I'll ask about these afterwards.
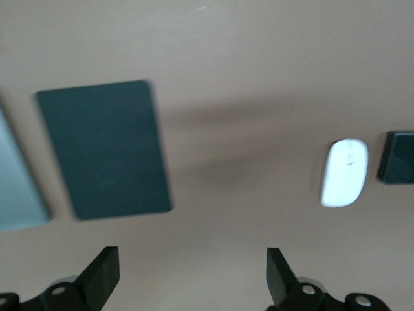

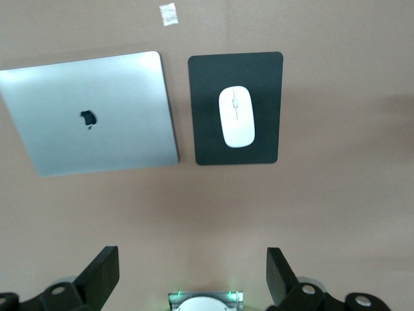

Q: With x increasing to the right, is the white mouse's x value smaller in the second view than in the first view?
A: Yes
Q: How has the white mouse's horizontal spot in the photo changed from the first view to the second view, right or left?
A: Left
